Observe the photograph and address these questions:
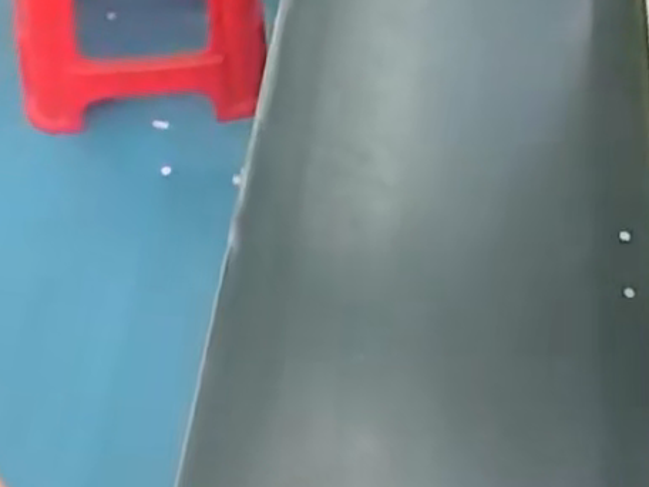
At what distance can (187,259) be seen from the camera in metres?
1.593

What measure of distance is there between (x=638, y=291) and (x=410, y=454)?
191mm

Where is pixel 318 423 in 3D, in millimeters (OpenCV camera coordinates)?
(-4, 115, 670)

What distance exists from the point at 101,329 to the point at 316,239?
100.3 cm

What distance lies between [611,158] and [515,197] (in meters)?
0.077

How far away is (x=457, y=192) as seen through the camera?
0.736m

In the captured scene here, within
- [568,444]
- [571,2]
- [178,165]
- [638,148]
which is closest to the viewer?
[568,444]

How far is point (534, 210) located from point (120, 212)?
99.7 centimetres

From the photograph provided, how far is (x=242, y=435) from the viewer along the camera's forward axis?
0.668m

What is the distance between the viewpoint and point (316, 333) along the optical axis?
0.701 meters

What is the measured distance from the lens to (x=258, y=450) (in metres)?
0.662

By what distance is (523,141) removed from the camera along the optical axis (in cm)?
74.9

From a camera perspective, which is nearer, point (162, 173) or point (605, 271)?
point (605, 271)

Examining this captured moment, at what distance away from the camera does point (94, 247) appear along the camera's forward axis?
5.354 ft

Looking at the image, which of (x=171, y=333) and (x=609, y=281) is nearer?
(x=609, y=281)

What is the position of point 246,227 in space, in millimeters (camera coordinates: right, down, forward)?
(-56, -13, 723)

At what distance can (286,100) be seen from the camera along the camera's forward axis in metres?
0.744

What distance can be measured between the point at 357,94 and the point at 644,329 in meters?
0.264

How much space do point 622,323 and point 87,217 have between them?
1113mm

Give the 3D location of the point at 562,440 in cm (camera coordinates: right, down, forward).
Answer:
(14.8, 12.0, 64.4)

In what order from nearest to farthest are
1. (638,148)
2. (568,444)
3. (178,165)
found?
(568,444)
(638,148)
(178,165)

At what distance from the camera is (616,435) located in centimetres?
63.9
